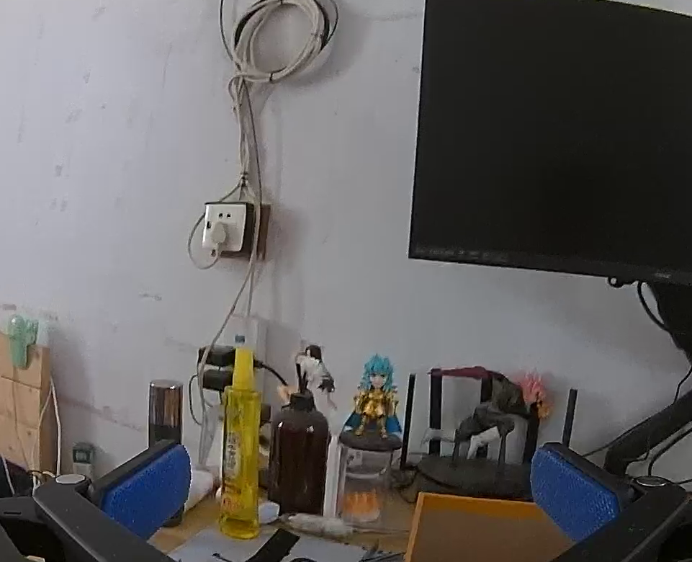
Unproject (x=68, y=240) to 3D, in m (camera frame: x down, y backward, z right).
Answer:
(-0.102, -1.119, -0.635)

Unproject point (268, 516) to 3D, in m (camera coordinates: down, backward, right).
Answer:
(0.278, -0.597, -0.095)

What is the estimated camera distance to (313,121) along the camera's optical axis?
0.95 metres

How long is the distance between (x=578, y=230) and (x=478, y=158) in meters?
0.14

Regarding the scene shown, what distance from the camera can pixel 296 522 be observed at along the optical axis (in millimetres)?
594

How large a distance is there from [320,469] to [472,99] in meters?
0.48

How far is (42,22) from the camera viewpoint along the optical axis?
1192 mm

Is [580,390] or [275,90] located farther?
[275,90]

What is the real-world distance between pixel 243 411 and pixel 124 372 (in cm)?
62.3

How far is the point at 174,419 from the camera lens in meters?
0.57

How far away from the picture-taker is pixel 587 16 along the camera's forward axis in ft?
1.87

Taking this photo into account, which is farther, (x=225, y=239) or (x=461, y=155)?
(x=225, y=239)

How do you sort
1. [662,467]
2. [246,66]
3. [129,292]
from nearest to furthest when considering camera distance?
[662,467] → [246,66] → [129,292]

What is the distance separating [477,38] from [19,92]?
1217 millimetres

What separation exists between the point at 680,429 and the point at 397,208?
0.60 meters

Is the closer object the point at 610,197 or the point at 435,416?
the point at 610,197

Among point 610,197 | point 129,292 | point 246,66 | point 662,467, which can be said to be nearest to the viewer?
point 610,197

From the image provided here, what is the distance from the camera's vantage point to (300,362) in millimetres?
659

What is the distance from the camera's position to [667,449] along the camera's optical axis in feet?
2.48

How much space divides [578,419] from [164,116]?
0.98 metres

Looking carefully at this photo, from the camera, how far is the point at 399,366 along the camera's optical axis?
0.90 m

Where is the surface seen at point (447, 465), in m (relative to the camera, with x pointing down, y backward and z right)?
(0.283, -0.786, 0.155)

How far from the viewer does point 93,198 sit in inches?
43.20
